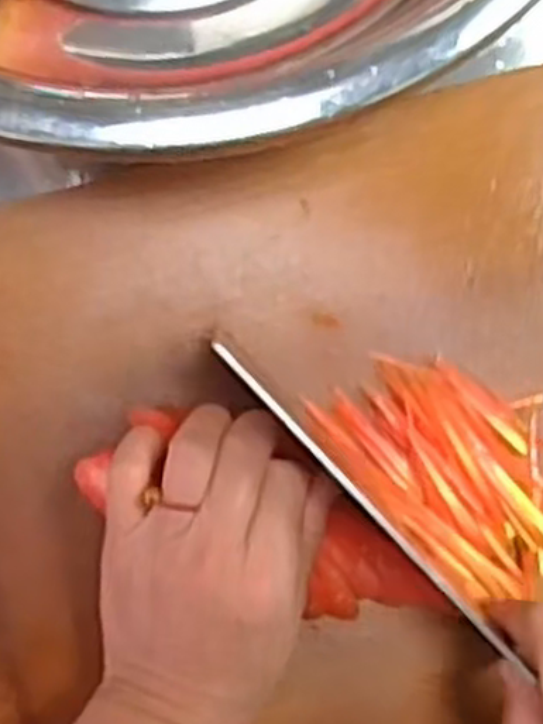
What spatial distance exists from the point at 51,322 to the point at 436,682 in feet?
0.723

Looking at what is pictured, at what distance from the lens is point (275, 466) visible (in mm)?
393

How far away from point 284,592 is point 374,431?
0.094 m

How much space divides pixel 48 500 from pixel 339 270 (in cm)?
15.7

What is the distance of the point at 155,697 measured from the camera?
0.397m

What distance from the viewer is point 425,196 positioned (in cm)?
45.9

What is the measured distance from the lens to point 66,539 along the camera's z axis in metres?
0.441

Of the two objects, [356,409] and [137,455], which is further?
[356,409]

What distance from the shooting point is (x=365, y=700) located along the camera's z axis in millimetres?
455

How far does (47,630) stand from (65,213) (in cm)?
17.4

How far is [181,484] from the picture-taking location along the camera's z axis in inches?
15.35

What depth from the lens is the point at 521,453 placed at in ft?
1.474

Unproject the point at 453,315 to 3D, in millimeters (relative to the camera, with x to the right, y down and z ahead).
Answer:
(78, -21, 463)

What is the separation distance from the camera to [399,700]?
1.499 feet

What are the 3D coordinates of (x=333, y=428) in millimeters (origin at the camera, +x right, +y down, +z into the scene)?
(26, 28, 453)

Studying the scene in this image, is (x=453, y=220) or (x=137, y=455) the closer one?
(x=137, y=455)

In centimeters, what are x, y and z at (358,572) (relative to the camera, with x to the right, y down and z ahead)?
(3.5, 8.5, 43.8)

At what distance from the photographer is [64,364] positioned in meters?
0.441

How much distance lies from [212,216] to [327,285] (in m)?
0.058
